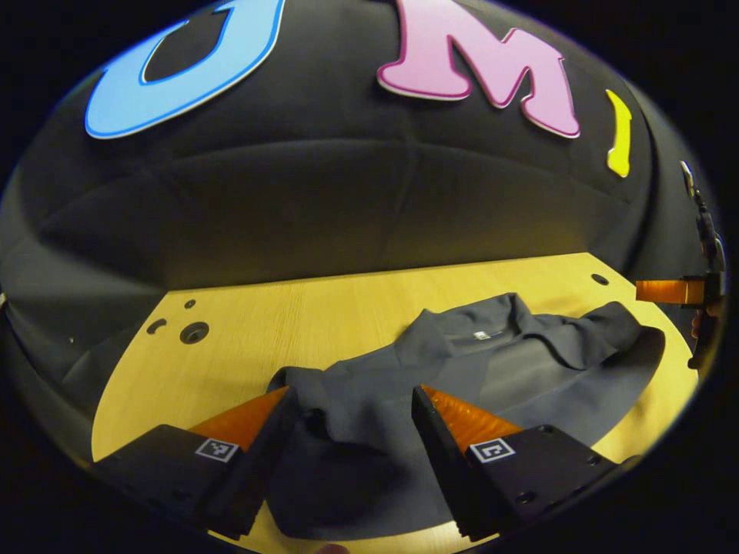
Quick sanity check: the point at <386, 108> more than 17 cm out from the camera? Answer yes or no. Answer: Yes
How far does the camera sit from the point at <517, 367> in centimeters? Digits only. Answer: 22.4
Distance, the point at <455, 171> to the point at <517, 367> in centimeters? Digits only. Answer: 29.2
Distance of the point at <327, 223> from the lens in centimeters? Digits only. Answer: 34.0
